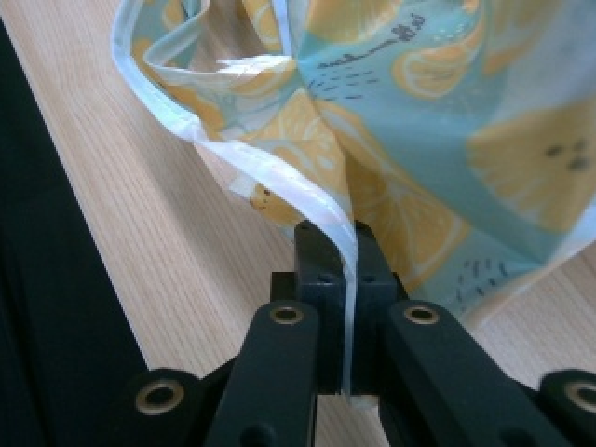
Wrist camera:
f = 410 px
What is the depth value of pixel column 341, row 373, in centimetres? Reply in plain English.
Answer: Pixel column 341, row 373 has a depth from the camera of 8.2 cm.
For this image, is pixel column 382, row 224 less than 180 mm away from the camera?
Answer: yes
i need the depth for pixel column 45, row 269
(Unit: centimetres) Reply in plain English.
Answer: In camera coordinates, pixel column 45, row 269 has a depth of 19.2 cm.
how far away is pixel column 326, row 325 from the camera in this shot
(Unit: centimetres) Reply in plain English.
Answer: From where the picture was taken, pixel column 326, row 325 is about 8.0 cm away.
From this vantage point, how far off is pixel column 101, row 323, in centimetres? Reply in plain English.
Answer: The distance from the camera to pixel column 101, row 323 is 17.6 cm.
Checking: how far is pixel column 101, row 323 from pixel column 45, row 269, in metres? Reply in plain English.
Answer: The actual distance between pixel column 101, row 323 and pixel column 45, row 269 is close to 0.044 m.
